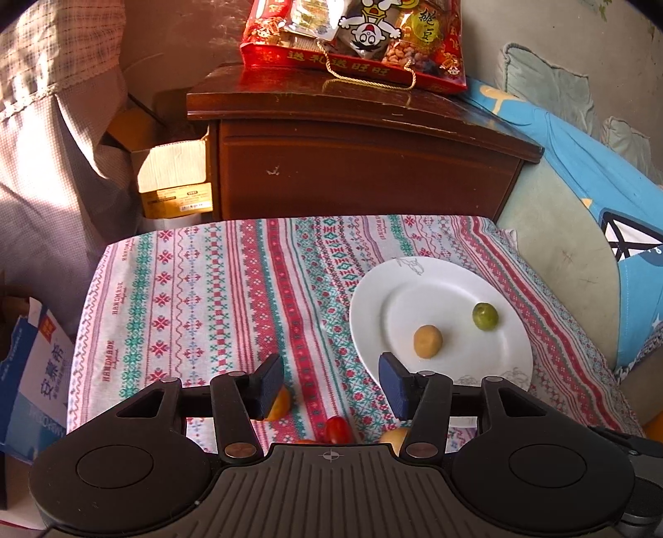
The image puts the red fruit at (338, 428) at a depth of 205 mm.
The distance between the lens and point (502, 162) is 387 mm.
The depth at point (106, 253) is 294 mm.
